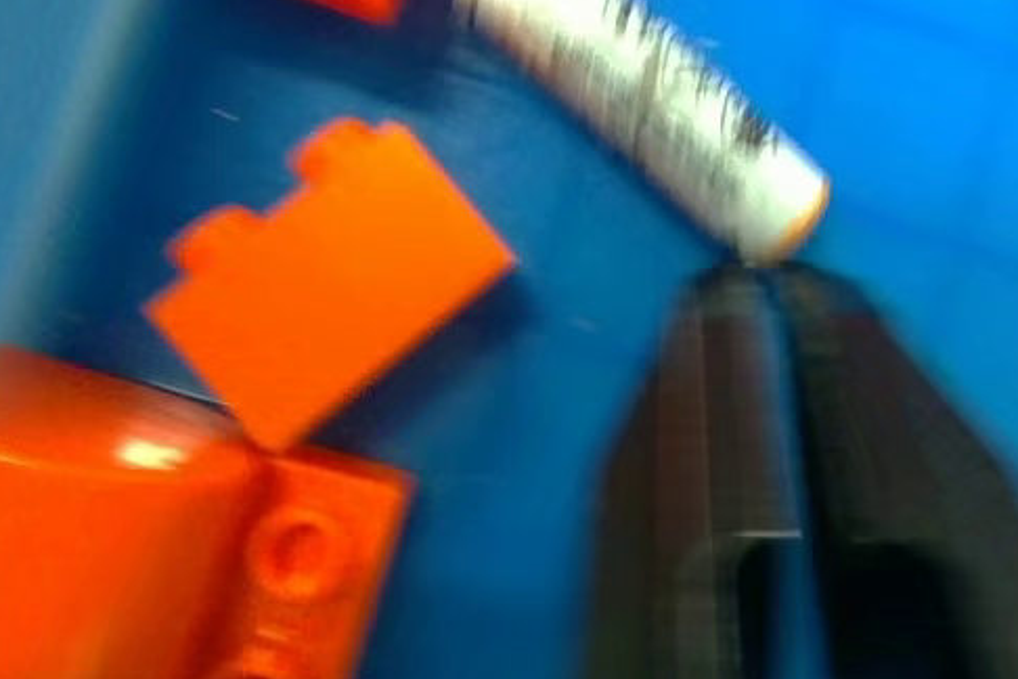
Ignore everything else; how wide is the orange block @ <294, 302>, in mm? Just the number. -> 20
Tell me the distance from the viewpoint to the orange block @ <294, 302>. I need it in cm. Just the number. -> 8.3
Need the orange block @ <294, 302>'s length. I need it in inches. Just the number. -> 1.2
